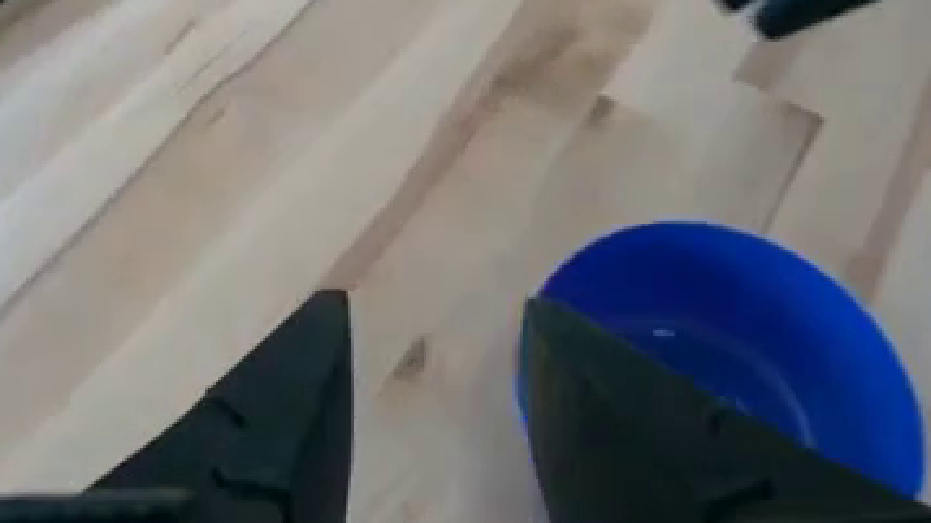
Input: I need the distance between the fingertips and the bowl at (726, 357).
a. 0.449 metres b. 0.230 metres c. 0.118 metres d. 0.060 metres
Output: b
